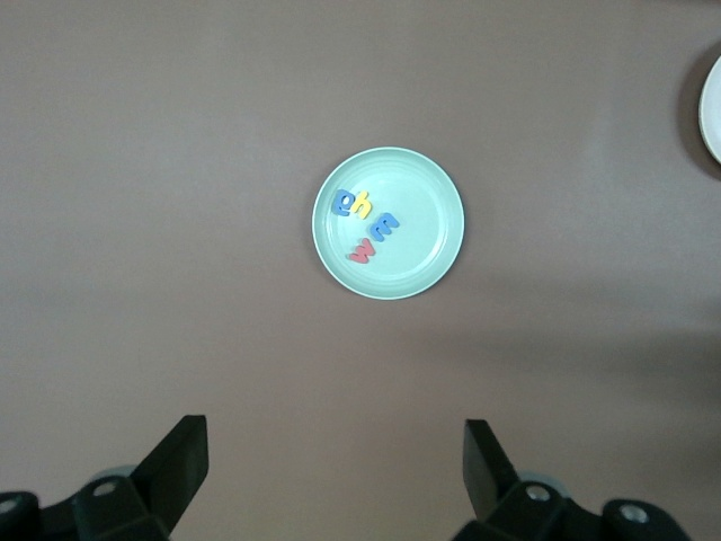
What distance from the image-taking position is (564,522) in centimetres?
9.8

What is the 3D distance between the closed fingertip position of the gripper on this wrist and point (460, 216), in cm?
44.9

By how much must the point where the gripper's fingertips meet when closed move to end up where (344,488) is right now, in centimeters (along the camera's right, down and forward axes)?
(-1.9, 25.7, 48.7)

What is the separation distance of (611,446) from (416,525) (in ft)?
1.013

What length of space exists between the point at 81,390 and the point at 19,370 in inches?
3.82

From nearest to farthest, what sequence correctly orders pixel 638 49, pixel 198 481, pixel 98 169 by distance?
pixel 198 481, pixel 638 49, pixel 98 169

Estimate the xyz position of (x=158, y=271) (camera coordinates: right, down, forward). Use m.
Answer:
(-0.293, -0.006, 0.620)

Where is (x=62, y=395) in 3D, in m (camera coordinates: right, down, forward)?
(-0.452, 0.179, 0.649)

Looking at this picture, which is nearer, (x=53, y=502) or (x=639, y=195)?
(x=639, y=195)

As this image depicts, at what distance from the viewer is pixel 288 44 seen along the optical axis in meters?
0.576

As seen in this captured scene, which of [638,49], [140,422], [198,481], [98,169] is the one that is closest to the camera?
[198,481]

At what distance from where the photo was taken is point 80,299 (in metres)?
0.630

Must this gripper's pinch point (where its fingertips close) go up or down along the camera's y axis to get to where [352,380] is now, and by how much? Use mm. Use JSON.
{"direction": "down", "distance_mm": 89}

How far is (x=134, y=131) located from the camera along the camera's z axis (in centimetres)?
59.7

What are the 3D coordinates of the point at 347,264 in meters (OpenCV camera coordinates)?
(-0.023, -0.015, 0.601)

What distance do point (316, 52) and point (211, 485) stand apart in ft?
2.107

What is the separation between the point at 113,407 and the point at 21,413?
0.465 feet

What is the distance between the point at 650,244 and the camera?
589 millimetres

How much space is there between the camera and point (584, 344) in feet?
2.000

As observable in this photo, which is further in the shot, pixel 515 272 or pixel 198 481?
pixel 515 272

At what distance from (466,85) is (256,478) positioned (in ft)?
2.089

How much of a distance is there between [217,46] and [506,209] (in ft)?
1.459

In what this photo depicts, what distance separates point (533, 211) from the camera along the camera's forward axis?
59.0 centimetres

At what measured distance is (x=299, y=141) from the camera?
1.937 feet

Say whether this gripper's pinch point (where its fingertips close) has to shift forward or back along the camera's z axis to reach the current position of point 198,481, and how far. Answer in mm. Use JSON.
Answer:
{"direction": "back", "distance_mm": 23}

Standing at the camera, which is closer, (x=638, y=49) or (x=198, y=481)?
(x=198, y=481)

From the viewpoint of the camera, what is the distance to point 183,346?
0.633m
